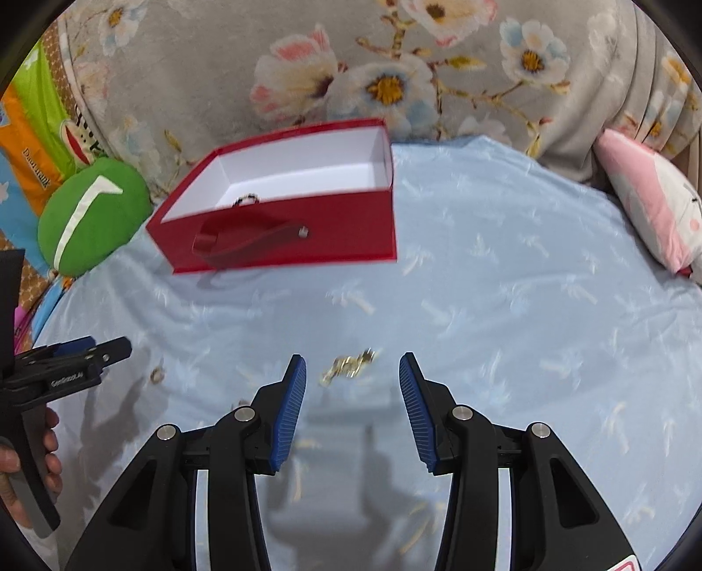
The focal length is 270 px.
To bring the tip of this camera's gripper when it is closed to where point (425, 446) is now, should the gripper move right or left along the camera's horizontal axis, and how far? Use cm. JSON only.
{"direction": "right", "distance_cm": 2.1}

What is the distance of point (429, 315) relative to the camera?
243 millimetres

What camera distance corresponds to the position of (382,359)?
21.6 cm

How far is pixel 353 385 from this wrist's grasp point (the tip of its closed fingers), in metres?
0.079

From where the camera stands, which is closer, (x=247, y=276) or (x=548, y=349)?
(x=548, y=349)

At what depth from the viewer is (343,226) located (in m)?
0.277

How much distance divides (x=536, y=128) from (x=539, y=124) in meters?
0.013

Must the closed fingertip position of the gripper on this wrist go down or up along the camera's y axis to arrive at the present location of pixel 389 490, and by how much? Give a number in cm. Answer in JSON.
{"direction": "down", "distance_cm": 8.8}

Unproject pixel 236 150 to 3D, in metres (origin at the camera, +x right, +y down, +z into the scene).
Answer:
(-0.221, -0.274, 0.432)

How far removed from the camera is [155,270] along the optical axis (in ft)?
1.194

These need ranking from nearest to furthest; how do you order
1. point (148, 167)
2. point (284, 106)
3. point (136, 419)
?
1. point (136, 419)
2. point (284, 106)
3. point (148, 167)

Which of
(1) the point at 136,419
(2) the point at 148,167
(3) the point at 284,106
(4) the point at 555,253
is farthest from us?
(2) the point at 148,167

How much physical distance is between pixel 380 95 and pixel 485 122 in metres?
0.225

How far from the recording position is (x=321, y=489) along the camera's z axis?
0.145 meters

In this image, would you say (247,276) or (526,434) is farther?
(247,276)

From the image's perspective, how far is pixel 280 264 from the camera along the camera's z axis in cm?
32.3

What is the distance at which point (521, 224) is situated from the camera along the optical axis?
0.341 m

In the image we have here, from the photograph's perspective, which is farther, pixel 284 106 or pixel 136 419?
pixel 284 106

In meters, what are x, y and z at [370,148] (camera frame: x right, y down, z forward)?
(0.030, -0.256, 0.429)

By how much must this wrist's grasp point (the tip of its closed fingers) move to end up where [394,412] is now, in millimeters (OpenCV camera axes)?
(29, 48, 52)

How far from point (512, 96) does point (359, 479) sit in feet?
2.098

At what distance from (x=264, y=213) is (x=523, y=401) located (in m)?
0.296

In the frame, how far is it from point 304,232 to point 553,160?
553mm

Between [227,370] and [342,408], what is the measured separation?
11.1 centimetres

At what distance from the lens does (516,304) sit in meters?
0.238

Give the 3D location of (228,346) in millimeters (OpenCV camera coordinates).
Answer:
(-120, 50, 241)

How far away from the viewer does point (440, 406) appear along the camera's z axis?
8.2 centimetres
